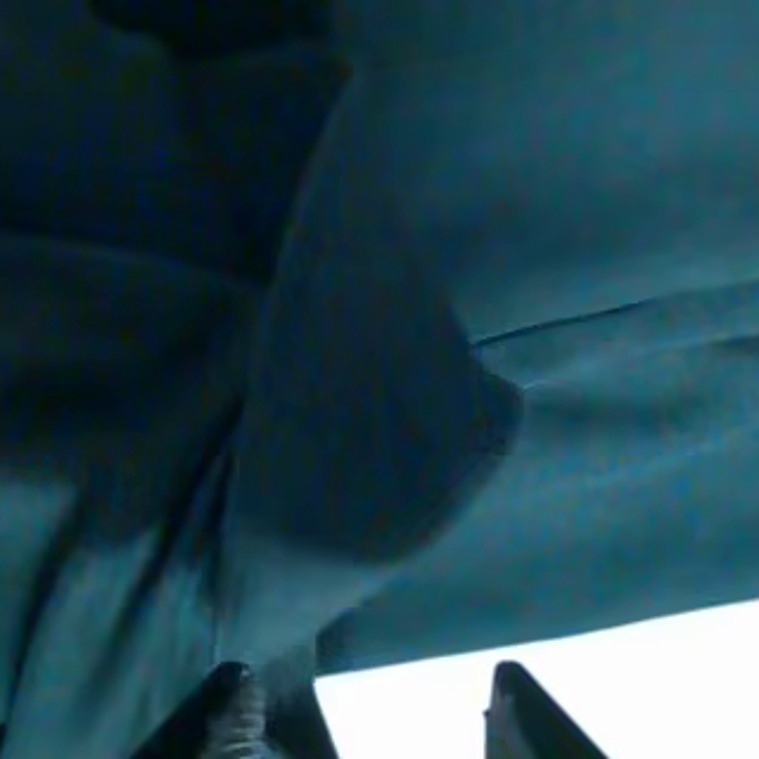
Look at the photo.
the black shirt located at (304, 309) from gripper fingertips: 3.5in
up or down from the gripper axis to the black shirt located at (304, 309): up
